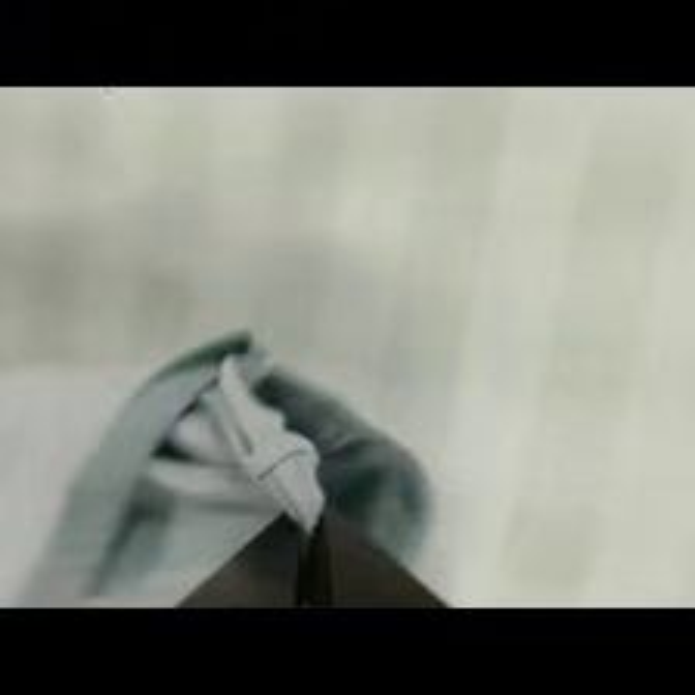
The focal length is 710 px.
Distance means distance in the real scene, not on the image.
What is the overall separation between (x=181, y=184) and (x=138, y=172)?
0.101ft

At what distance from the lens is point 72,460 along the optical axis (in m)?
0.43

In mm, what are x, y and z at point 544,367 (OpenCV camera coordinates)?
(119, -9, 348)

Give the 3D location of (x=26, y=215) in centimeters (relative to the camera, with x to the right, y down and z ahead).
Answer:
(-17.6, -10.9, 45.5)

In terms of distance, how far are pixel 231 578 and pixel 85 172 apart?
36.0 cm

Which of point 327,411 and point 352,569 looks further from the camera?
point 327,411

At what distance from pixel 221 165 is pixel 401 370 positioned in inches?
6.11

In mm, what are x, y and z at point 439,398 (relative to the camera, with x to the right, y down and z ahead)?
(71, 6, 366)

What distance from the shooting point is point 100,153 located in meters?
0.43

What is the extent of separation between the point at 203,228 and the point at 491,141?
16.4 centimetres

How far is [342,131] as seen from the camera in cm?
37.6

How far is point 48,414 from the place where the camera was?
44.3 centimetres

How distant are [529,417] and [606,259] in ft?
0.27

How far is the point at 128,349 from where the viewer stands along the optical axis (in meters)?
0.43

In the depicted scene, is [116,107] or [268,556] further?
[116,107]

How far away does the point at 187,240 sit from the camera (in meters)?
0.41

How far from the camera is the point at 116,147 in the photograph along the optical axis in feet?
1.40

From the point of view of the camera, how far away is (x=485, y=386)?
0.36m

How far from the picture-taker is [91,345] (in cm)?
43.8

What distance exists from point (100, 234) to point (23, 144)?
0.08 m

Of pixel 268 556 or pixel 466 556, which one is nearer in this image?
pixel 268 556
